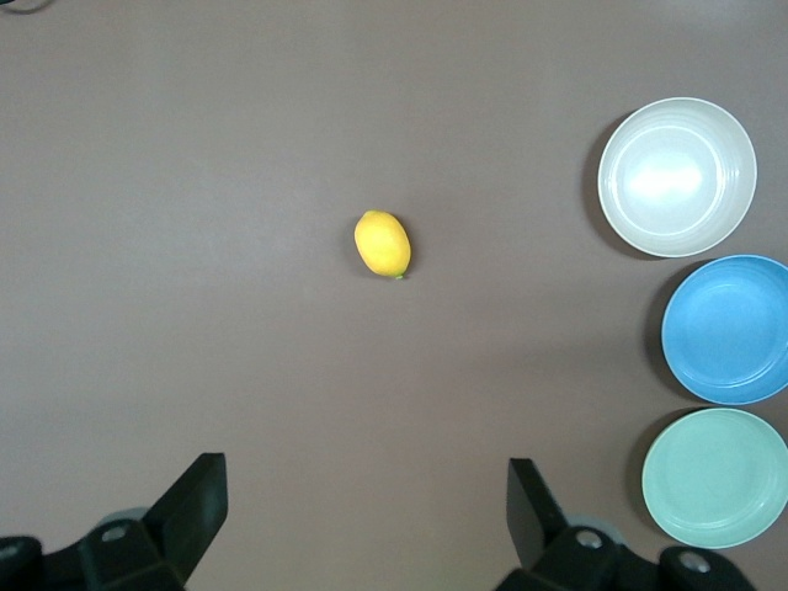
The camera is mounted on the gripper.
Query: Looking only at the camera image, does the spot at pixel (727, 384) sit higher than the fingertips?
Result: yes
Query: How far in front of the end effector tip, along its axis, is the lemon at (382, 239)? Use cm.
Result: 42.2
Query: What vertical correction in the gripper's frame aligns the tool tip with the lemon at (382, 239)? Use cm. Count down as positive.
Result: -9.9
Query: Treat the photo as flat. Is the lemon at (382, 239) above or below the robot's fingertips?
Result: above
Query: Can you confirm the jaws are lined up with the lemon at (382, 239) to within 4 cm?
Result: no
